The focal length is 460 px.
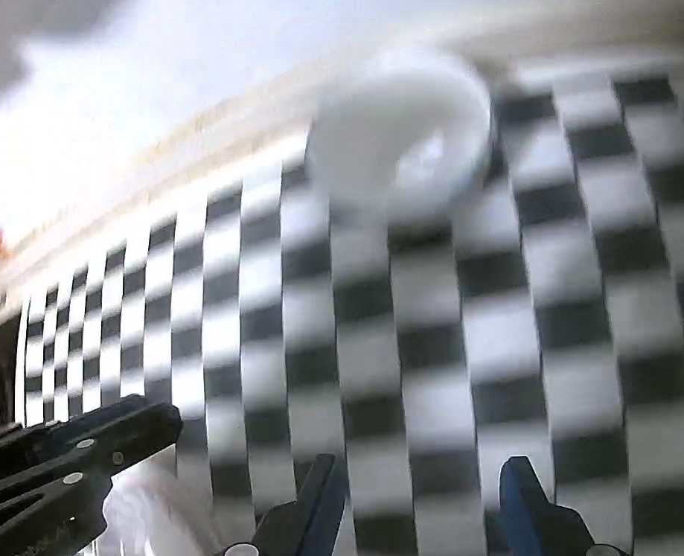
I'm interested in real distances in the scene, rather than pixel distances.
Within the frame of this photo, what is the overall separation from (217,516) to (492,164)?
1.090 feet

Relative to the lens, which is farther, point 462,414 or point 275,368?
point 275,368

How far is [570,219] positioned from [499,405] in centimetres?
12.0

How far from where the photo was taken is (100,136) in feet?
1.250

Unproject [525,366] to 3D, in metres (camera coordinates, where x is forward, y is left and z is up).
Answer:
(0.242, -0.104, -0.049)

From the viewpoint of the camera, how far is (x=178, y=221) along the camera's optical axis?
0.424 m

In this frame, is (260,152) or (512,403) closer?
(512,403)

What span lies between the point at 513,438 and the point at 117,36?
1.227 ft

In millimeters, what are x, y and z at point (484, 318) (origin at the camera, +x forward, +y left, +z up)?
(261, -83, -23)

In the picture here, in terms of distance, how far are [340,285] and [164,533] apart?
250 millimetres

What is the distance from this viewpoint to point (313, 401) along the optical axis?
0.304 metres

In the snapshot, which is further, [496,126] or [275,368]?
[275,368]

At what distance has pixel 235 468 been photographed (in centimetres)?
32.4

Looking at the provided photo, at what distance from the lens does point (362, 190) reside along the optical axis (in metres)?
0.258

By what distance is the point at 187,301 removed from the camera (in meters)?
0.389

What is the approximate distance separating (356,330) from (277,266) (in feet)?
0.284

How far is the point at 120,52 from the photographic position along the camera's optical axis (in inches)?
11.22

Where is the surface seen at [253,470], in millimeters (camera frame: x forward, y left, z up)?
(316, 70, -139)

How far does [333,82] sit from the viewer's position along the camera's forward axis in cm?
33.5

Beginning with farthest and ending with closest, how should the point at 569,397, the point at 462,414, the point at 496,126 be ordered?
the point at 496,126, the point at 462,414, the point at 569,397

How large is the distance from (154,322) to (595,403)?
37.0 cm

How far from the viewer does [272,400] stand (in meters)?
0.321

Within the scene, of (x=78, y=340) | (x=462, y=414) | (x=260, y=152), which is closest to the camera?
(x=462, y=414)
